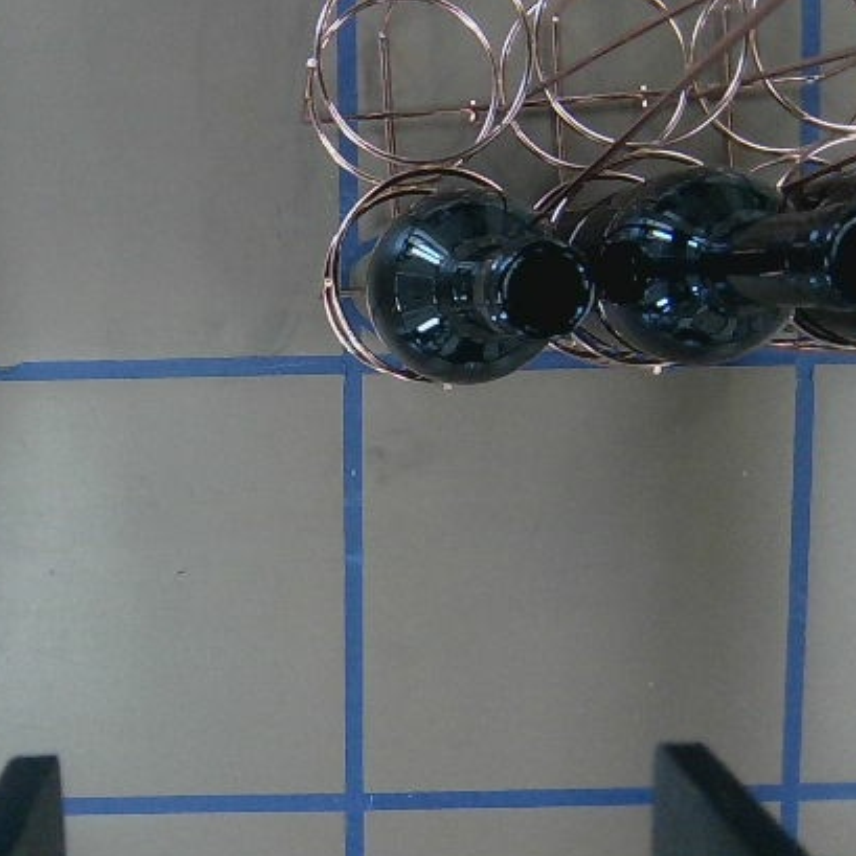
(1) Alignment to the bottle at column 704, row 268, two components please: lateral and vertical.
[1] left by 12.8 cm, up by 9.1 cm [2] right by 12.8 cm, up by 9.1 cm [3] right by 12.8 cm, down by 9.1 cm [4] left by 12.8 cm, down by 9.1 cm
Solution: [2]
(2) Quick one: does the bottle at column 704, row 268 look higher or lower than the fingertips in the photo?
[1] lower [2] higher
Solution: [2]
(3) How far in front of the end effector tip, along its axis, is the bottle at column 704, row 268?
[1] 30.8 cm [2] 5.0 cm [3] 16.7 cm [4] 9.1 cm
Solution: [3]
